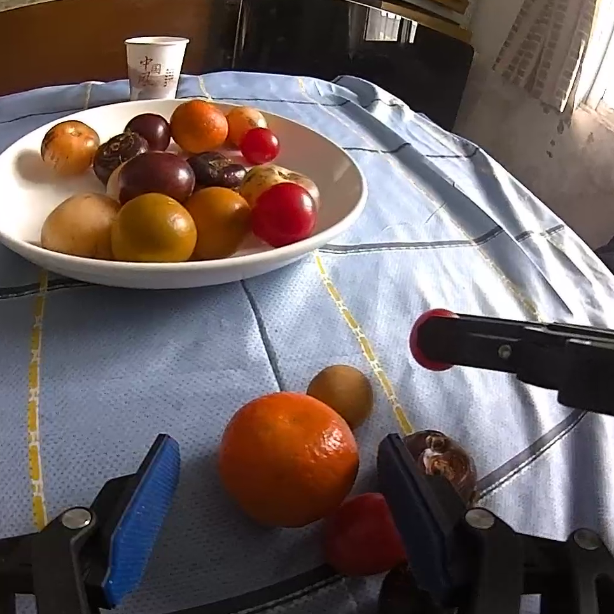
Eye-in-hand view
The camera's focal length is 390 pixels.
<question>If a scanner read this picture from top to bottom, which of the white paper cup at x=154, y=58 or the tomato at x=285, y=211 would get scanned first?</question>
<answer>The white paper cup.</answer>
<question>Packing a shelf left to right in the order shown in the photo, does the tomato at x=285, y=211 go in after or before the white paper cup at x=154, y=58?</question>
<answer>After.</answer>
<question>A crop window is centered on the tomato at x=285, y=211. To re-center it on the white paper cup at x=154, y=58, which way should it slide, left or right?</question>
<answer>Left.</answer>
<question>Trimming one side off the image so that the white plate at x=20, y=191 stays in, which side goes, the left or right?</question>
<answer>Right.</answer>
